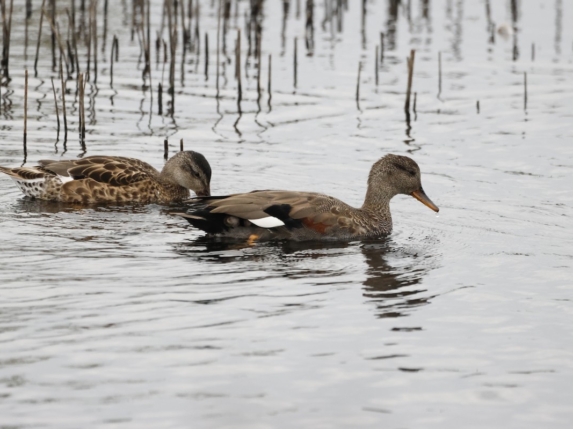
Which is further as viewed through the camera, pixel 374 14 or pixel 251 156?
pixel 374 14

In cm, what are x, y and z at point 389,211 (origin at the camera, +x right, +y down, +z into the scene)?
(113, -4, 1045)

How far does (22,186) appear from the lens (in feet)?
36.6

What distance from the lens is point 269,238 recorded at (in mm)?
9609

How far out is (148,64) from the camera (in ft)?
57.5

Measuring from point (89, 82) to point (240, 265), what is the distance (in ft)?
33.1

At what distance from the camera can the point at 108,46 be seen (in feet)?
70.4

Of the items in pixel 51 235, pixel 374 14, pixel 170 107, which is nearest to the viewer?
pixel 51 235

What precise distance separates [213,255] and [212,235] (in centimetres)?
85

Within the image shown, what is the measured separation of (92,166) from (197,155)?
1.26 meters

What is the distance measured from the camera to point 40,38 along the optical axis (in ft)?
63.0

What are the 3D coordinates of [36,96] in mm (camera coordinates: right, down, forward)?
(-4357, -2066, 16561)

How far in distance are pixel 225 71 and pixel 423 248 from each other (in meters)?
10.7

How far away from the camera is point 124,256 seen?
868 centimetres

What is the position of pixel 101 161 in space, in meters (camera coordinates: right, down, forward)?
(-2.21, -0.63, 11.37)

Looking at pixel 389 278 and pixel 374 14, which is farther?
pixel 374 14

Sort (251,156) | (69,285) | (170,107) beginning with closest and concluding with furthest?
(69,285) → (251,156) → (170,107)

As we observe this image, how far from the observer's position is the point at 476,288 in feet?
26.6

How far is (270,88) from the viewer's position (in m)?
17.1

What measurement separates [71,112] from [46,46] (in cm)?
599

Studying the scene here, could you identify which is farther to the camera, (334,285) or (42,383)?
(334,285)

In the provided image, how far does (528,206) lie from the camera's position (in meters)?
11.2

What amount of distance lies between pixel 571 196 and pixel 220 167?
4567 mm
